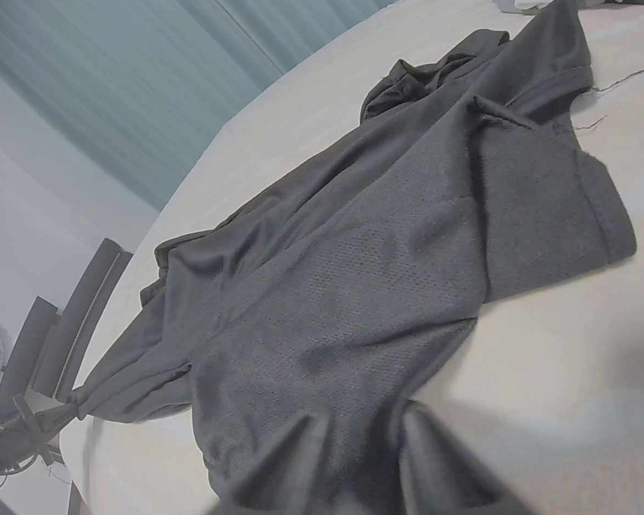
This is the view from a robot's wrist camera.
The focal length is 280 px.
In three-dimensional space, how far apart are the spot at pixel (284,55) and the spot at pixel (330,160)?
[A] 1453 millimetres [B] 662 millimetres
A

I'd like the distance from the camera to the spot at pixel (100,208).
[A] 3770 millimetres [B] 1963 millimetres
B

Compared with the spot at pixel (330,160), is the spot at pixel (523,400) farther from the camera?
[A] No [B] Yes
A

